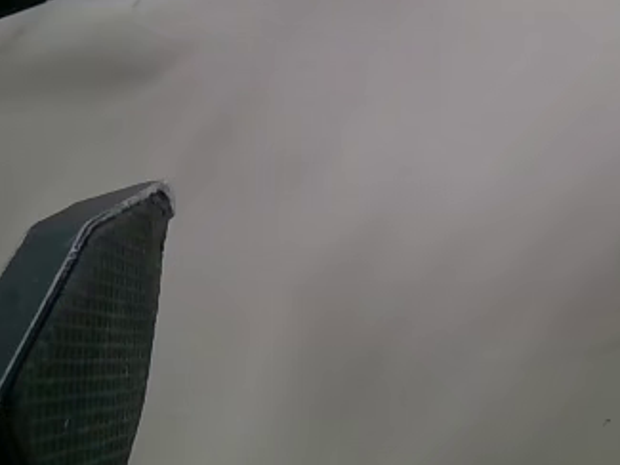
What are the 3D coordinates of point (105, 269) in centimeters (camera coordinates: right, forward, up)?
(-2.1, 8.1, -0.4)

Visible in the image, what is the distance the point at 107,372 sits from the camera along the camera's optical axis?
0.081 meters

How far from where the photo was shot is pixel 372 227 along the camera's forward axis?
0.182 meters

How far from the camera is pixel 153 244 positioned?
0.323 ft

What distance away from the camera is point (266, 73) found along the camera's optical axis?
23.3cm

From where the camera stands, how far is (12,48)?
0.302m

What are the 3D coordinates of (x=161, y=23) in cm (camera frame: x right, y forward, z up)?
(-5.4, 27.2, 7.7)

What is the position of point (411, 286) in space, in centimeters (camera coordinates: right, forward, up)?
(2.3, 16.7, -1.2)

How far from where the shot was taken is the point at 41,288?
0.235 feet

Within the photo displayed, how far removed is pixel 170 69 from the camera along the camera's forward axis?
9.98 inches

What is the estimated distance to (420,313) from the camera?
162 millimetres

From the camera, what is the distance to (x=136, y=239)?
0.091 m
